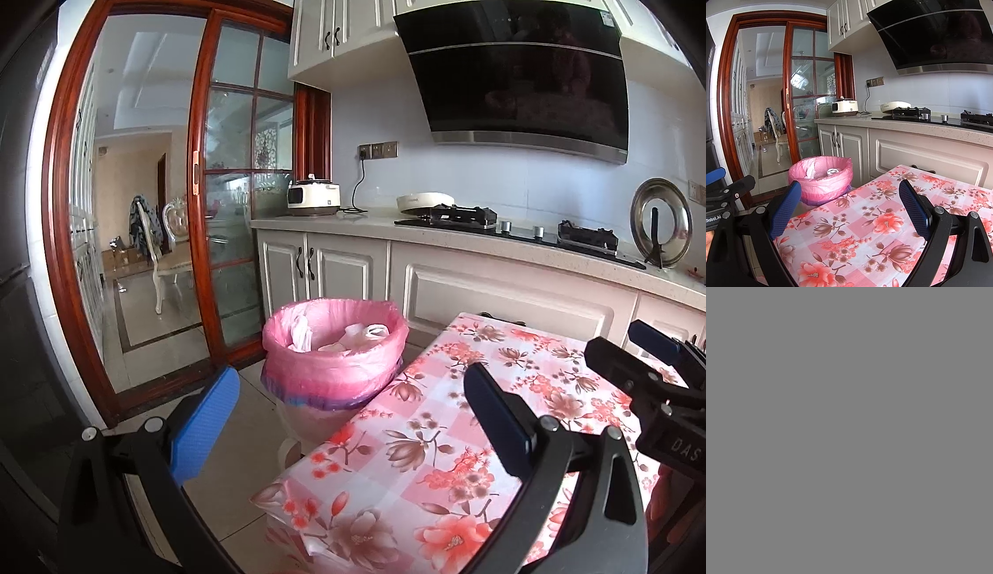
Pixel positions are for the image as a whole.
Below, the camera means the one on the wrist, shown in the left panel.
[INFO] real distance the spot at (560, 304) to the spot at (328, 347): 57cm
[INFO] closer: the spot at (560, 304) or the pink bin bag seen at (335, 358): the pink bin bag seen at (335, 358)
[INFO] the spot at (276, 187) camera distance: 152cm
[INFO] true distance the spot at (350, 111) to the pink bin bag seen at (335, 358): 158cm
